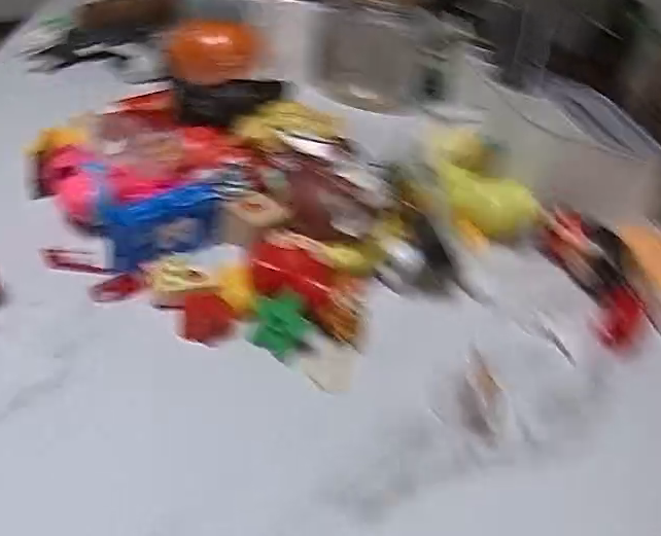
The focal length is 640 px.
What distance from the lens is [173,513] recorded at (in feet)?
0.868

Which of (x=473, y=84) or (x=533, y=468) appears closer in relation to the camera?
(x=533, y=468)

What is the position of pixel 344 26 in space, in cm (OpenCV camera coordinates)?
(2.6, -28.2, 70.3)

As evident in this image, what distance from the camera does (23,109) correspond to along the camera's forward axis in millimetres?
597

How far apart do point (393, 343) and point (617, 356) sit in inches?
7.26

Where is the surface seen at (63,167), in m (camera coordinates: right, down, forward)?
(-0.190, -0.080, 0.433)

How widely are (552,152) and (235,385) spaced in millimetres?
339

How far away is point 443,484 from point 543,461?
70mm

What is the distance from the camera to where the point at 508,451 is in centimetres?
34.1

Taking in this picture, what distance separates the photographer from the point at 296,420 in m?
0.326

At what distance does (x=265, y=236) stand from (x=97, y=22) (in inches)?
21.10

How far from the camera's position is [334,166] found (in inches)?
16.35

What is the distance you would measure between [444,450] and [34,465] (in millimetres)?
214

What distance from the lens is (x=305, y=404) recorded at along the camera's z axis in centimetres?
33.7

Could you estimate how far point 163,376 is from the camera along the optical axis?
1.092 feet

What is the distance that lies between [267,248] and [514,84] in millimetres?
367

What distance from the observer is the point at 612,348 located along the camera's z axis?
44.6 centimetres

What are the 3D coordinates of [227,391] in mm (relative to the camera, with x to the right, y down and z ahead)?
(-55, 66, 333)

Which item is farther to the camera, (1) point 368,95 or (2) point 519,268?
(1) point 368,95

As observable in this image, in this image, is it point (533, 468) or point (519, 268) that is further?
point (519, 268)

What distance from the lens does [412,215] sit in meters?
0.429

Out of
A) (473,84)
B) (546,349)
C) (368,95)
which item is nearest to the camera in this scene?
(546,349)

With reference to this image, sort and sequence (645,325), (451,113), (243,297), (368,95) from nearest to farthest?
(243,297) → (645,325) → (451,113) → (368,95)
